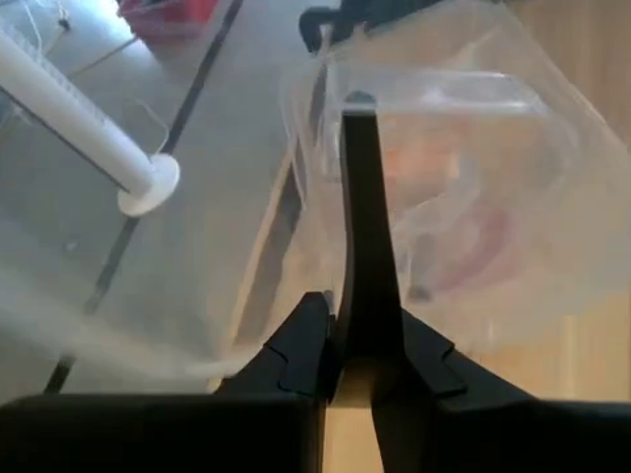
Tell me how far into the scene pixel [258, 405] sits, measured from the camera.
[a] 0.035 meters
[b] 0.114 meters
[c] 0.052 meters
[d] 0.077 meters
[a] 0.035 meters
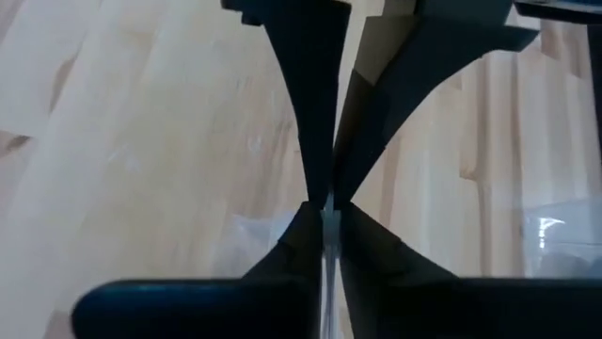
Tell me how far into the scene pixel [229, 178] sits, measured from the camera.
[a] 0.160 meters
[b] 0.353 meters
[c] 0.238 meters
[c] 0.238 meters
